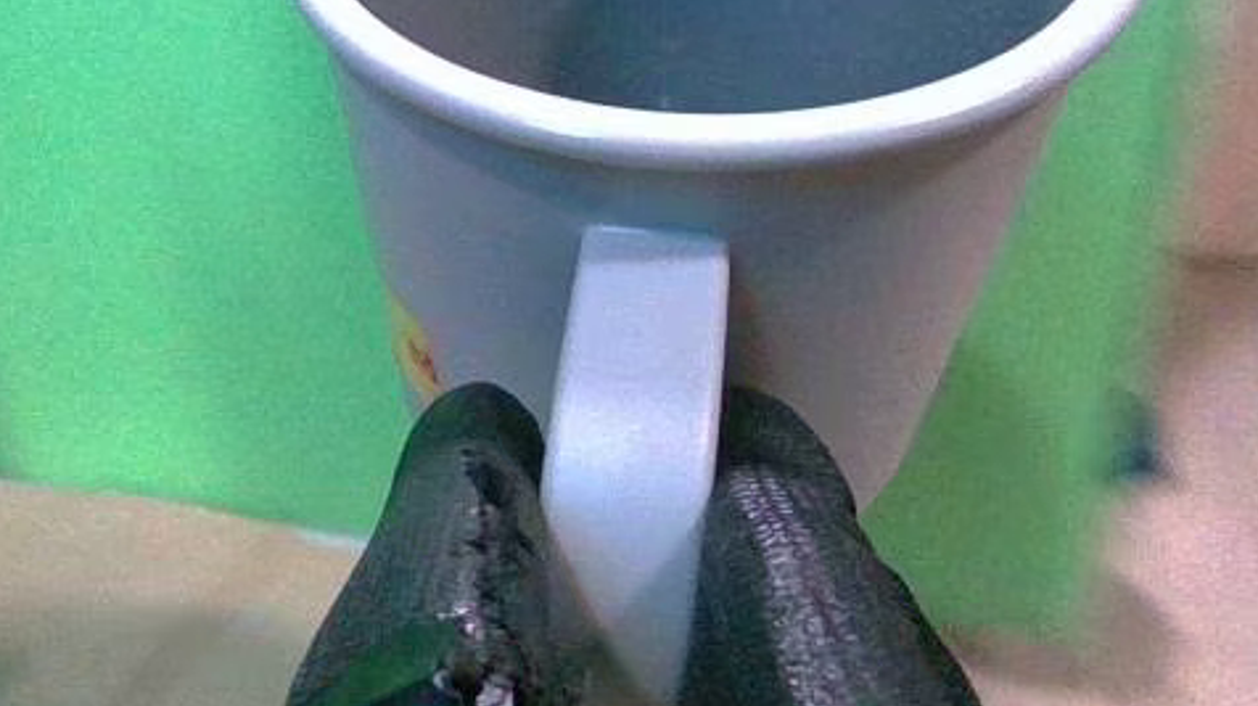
Query: Tell me the distance from the viewpoint to the handle located at x=630, y=429. Use m. No need to be exact. Just the number.
Result: 0.07
Query: What is the true length of the handle located at x=630, y=429, not its size in pixels? Use m. No need to be exact. Just the number.
Result: 0.03
Query: How far should the jaws open to grab the handle located at x=630, y=429? Use m. No need to be exact. Just the number.
Result: 0.01
